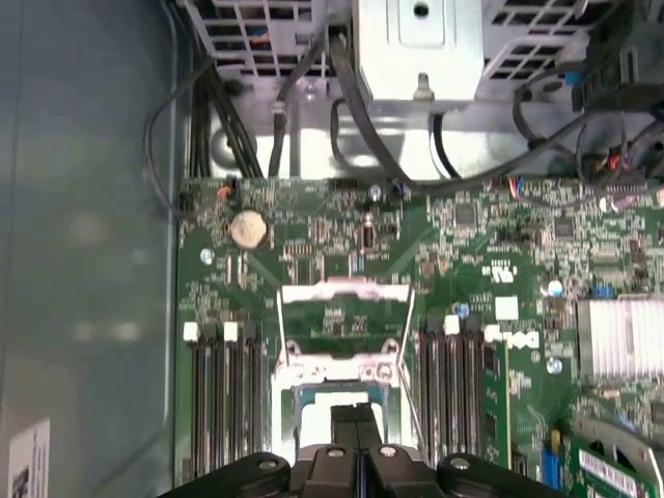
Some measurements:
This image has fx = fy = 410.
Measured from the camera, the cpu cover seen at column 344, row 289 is 23 cm away.
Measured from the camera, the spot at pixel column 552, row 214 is 24 cm away.
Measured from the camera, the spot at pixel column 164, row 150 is 22 cm away.
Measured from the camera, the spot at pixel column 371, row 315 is 23 cm away.
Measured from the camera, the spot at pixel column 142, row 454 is 19 cm away.
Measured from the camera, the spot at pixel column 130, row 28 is 18 cm away.
